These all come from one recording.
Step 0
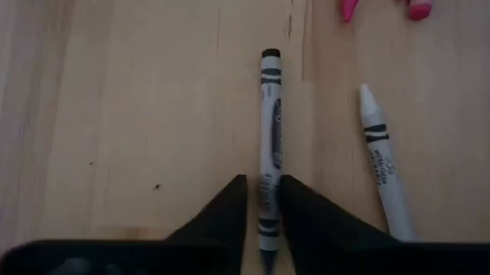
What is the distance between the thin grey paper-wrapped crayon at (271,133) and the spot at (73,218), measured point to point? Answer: 0.084 m
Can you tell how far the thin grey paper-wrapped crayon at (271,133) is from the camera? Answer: 0.101 m
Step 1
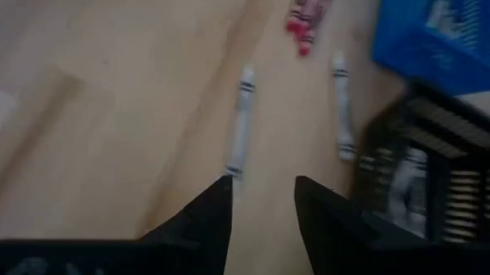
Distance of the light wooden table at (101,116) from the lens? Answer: 0.164 m
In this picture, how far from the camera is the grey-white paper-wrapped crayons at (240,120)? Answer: 0.190 m
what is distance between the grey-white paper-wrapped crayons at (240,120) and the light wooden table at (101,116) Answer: 0.090 m
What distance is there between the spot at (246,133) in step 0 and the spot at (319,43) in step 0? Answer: 0.047 m
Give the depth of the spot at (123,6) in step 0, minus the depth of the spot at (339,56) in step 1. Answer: -0.119 m
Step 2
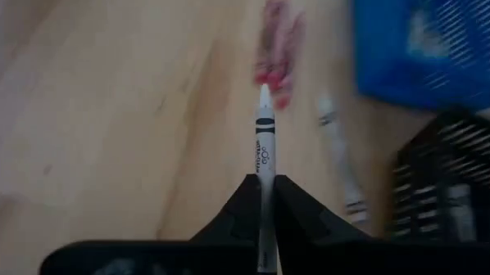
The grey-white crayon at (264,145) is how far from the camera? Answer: 0.100 m
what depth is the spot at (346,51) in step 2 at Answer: 0.221 m
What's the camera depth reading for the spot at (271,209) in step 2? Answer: 0.092 m
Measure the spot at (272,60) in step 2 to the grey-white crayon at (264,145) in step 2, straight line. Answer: 0.118 m
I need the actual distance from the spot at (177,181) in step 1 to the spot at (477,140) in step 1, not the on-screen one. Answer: 0.224 m
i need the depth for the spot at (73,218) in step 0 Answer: 0.102 m
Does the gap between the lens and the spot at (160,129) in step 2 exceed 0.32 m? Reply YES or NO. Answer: NO
